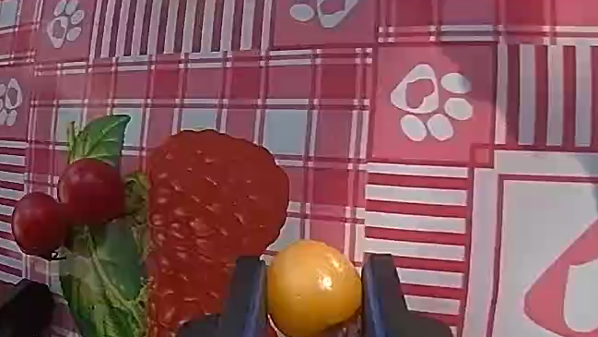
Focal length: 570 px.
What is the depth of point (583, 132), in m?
0.118
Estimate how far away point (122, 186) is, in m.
0.160
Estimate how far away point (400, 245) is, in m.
0.132
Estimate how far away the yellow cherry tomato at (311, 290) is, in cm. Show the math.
True size ≈ 1.9 cm
Edge pixels: (289, 246), (330, 328)
Size in pixels = √((330 − 289)² + (328 − 246)²) = 92 px
Distance = focal length × true size ÷ size in pixels = 570 × 1.9 ÷ 92 = 11.8 cm
